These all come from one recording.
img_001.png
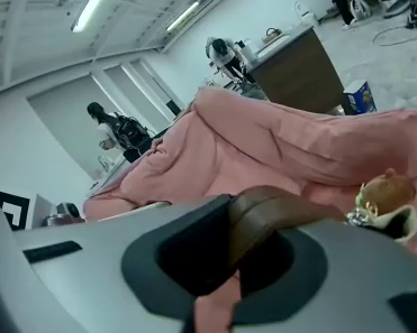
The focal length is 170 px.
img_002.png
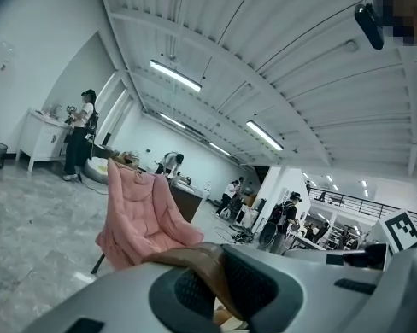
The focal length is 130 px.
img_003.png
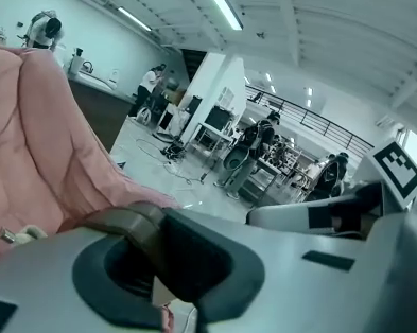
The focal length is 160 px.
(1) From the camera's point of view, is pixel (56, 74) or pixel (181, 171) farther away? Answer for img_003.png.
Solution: pixel (181, 171)
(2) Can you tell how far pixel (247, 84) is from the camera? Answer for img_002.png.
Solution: 2.14 m
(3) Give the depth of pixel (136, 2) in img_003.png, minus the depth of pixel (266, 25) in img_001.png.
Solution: -0.82 m
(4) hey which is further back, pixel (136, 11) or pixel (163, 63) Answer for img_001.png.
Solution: pixel (163, 63)
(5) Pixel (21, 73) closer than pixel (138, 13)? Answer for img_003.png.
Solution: yep
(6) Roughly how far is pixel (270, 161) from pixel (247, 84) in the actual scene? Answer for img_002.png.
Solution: 3.14 m
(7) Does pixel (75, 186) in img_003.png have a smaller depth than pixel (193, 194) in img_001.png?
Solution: yep
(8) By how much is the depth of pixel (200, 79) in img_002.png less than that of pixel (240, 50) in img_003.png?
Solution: 0.53 m
